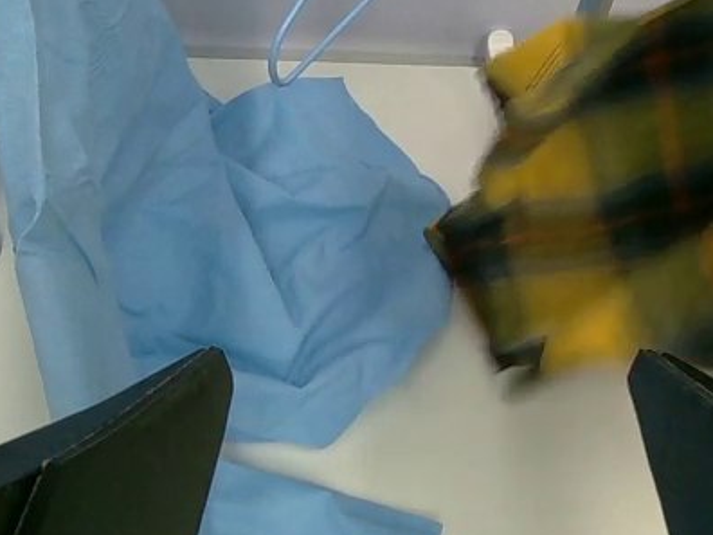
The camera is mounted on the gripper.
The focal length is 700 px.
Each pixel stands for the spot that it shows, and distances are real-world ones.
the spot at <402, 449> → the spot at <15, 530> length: 49.0 cm
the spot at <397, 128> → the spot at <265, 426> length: 34.3 cm
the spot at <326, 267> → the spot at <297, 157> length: 11.4 cm
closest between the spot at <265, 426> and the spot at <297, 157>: the spot at <265, 426>
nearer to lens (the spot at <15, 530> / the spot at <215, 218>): the spot at <15, 530>
